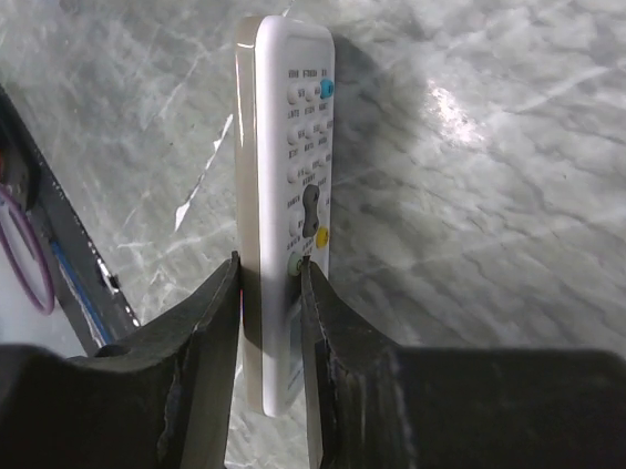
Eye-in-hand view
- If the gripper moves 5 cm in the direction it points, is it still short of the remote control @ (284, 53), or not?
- no
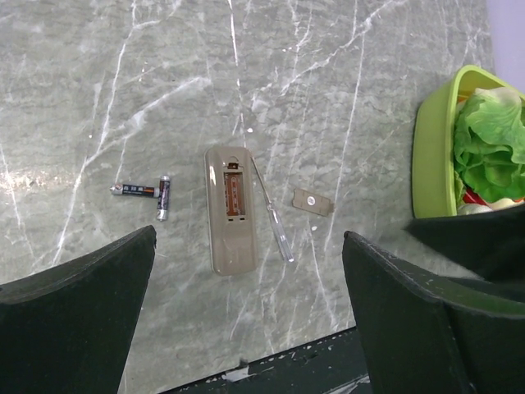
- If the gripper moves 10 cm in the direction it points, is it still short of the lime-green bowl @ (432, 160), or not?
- yes
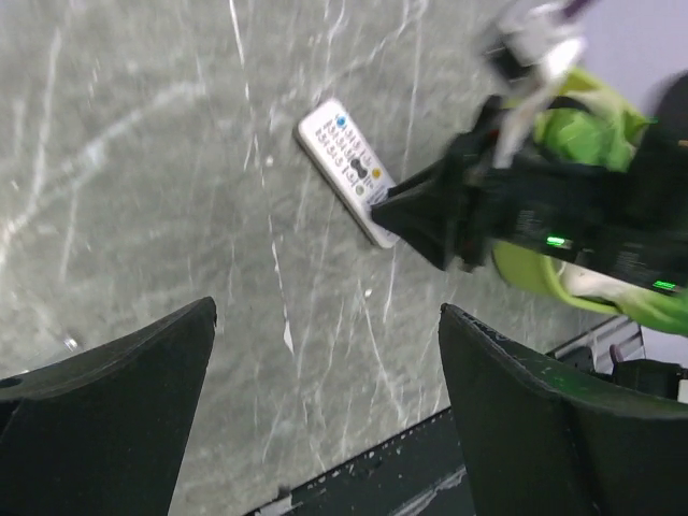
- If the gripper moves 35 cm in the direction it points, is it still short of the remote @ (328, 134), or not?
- no
